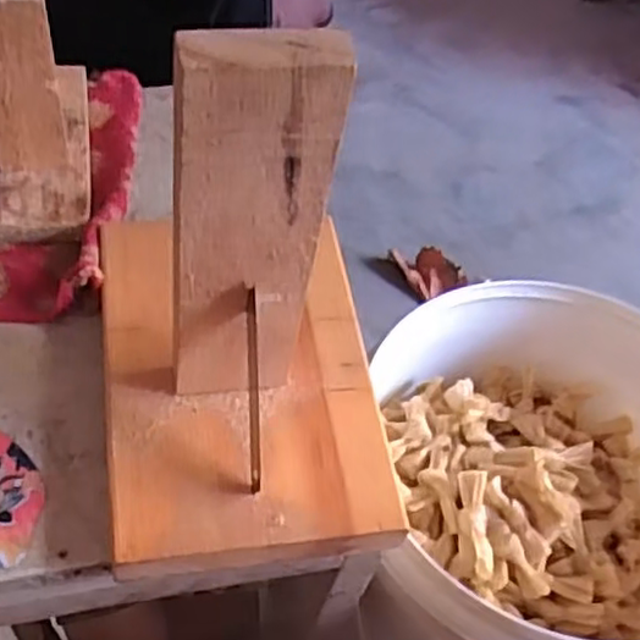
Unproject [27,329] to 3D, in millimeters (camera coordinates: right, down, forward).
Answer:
(-166, 5, 441)

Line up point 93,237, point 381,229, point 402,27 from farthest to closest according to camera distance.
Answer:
point 402,27, point 381,229, point 93,237

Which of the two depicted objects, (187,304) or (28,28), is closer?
(187,304)

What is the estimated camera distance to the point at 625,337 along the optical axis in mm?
665

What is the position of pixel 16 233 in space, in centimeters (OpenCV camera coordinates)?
(-18.0, -5.1, 46.5)

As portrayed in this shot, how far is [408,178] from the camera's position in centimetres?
121.7

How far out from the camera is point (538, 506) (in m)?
0.583

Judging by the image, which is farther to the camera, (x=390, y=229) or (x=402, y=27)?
(x=402, y=27)

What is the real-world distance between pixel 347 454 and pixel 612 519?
31.3 cm

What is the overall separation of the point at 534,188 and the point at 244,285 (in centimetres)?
95.0

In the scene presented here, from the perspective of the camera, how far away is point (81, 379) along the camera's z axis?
0.429 m

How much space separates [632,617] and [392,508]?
297mm

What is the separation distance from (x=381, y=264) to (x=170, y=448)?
740 mm

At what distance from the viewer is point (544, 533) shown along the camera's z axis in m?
0.577

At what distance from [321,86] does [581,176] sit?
1.048 metres

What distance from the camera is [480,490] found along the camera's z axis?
0.565m

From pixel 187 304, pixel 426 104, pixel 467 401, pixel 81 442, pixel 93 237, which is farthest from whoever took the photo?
pixel 426 104

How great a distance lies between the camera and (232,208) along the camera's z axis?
1.004 feet

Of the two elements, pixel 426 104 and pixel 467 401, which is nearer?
pixel 467 401

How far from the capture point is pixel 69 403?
41.9 centimetres

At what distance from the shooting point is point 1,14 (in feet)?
1.314

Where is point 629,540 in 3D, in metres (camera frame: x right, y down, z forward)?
(0.238, 0.171, 0.628)

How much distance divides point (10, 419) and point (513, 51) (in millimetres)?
1234
